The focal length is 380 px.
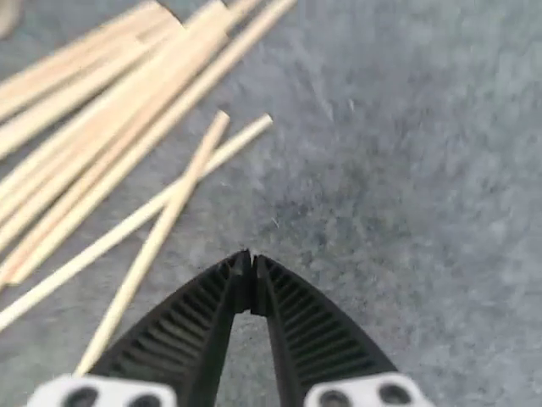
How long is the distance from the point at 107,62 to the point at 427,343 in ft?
0.633

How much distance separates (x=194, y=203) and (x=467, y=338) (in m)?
0.144

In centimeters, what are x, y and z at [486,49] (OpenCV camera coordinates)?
(11.0, -7.6, 19.4)

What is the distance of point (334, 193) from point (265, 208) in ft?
0.108

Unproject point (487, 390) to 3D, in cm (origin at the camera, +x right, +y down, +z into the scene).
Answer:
(10.6, 9.2, 18.5)

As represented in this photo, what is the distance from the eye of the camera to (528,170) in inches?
7.63

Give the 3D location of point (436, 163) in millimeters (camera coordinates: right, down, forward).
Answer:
(82, -18, 187)

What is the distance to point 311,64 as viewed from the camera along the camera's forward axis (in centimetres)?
18.2

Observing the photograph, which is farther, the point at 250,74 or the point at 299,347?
the point at 250,74

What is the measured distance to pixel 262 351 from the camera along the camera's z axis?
172 mm

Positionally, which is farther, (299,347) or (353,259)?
(353,259)

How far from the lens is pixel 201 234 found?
171mm

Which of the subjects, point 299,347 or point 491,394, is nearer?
point 299,347

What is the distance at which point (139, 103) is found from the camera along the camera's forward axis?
16.7cm

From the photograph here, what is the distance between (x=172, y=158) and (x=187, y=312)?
0.088 metres

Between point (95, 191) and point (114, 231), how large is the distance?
0.019m

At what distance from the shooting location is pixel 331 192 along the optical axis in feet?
0.589

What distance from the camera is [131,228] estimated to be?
16.6 centimetres

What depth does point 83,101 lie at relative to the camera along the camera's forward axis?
0.549ft

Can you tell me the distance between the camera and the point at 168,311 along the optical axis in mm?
101

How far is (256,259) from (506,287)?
5.28 inches
